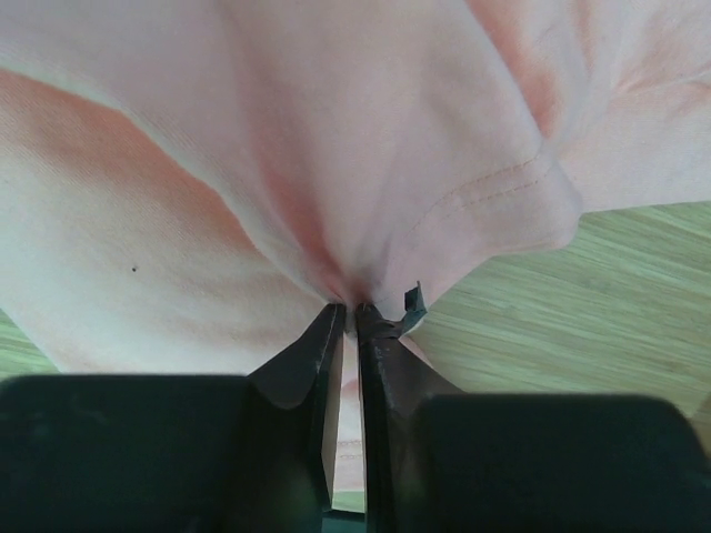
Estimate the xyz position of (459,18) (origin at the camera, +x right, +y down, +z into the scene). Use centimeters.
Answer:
(2.7, -6.7, 11.6)

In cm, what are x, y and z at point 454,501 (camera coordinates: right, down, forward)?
(0.7, 1.8, 3.2)

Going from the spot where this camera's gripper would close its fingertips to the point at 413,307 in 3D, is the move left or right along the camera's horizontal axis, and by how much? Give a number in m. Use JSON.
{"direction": "right", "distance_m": 0.024}

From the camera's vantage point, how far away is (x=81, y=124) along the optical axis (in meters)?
0.129

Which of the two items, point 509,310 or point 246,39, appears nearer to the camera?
point 246,39

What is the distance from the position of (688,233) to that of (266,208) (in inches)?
6.49

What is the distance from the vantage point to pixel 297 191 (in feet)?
0.459

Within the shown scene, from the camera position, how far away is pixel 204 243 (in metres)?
0.145

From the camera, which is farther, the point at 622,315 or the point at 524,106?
the point at 622,315

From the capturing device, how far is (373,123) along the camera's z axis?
13.3 centimetres

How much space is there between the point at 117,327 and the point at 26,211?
47 millimetres

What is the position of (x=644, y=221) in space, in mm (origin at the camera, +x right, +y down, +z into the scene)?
(112, -17, 168)

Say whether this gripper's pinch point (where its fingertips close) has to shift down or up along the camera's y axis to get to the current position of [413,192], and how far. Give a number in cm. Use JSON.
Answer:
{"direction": "up", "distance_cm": 4.2}

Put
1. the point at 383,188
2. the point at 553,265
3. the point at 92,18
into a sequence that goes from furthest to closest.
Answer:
the point at 553,265 > the point at 383,188 > the point at 92,18

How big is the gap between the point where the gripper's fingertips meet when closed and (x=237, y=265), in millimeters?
43

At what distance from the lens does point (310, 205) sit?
0.142m

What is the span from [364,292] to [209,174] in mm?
65

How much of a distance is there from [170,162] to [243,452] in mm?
117

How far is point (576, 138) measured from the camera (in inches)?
5.65

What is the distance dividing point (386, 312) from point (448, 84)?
0.079 metres

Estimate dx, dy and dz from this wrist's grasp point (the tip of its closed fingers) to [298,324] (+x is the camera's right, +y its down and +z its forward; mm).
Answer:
(-19, 4, 13)

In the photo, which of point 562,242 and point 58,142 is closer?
point 58,142

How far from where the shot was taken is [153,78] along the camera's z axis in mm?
117

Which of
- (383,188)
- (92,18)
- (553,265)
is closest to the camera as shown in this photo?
(92,18)

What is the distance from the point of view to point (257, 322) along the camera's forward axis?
0.525 feet

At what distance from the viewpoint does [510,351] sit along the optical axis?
0.616ft

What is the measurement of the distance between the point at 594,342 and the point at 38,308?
21.9 cm
